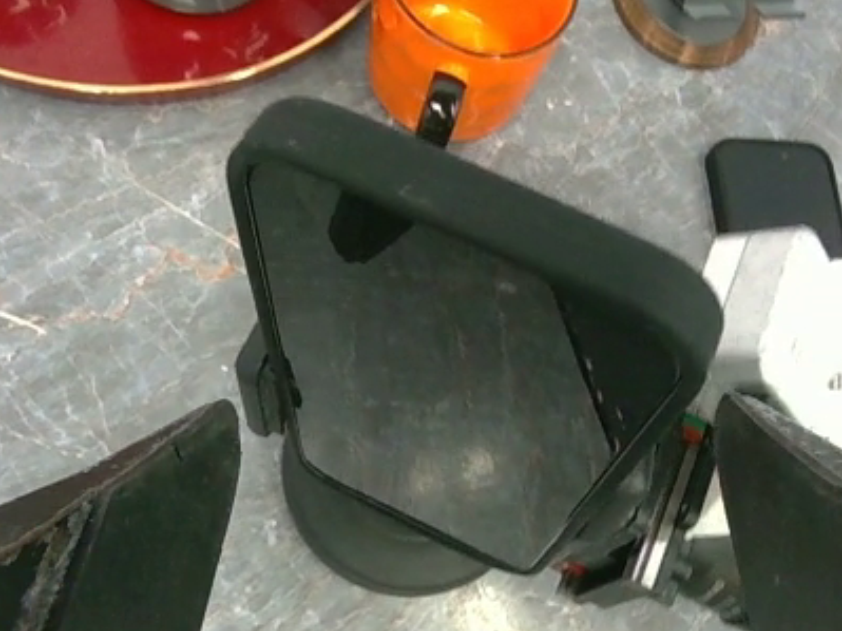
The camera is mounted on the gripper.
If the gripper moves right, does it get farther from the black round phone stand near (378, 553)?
Yep.
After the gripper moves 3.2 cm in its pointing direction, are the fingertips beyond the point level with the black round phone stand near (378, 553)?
Nope.
